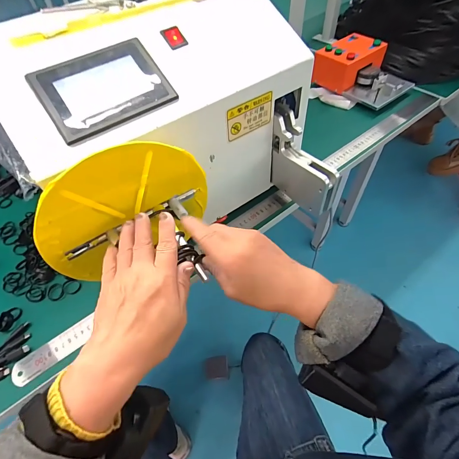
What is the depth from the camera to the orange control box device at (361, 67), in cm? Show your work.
Opposite edges: (311, 82), (412, 83)
True span across the line of sight ≈ 26.1 cm
Span in pixels = √((412 − 311)² + (83 − 82)²) = 101 px
Focal length ≈ 280 px
Depth = focal length × true span ÷ span in pixels = 280 × 26.1 ÷ 101 = 72.4 cm
